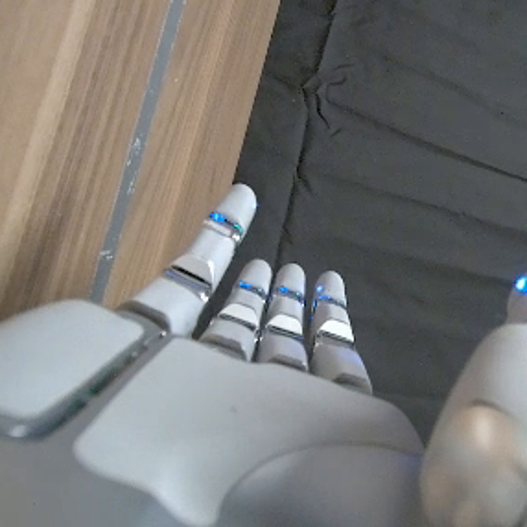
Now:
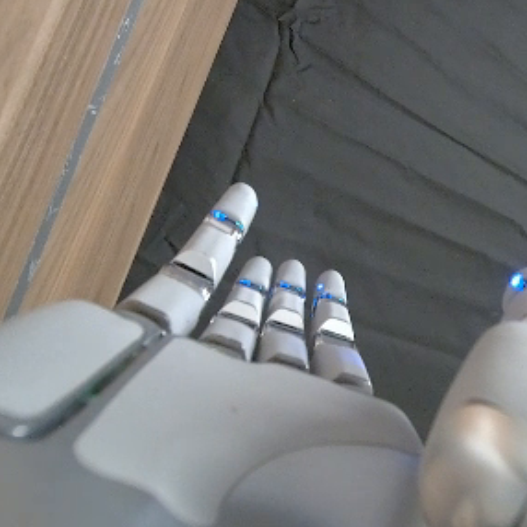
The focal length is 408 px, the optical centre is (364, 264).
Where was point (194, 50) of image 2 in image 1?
[220, 143]
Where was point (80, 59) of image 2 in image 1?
[81, 205]
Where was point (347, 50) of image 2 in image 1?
[378, 103]
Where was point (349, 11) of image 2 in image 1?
[374, 63]
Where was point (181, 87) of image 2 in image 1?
[210, 185]
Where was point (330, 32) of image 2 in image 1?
[358, 88]
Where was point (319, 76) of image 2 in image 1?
[352, 136]
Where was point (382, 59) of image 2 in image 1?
[416, 105]
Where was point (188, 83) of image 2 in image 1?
[218, 178]
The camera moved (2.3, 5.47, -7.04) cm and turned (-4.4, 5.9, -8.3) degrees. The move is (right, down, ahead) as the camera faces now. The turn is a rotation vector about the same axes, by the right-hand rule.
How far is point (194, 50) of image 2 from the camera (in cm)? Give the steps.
In image 1: (220, 143)
Lens distortion: small, but non-square pixels can throw off triangulation
Depth ≈ 45.8 cm
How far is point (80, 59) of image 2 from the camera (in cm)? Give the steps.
In image 1: (81, 205)
Lens distortion: small, but non-square pixels can throw off triangulation
Depth ≈ 25.6 cm
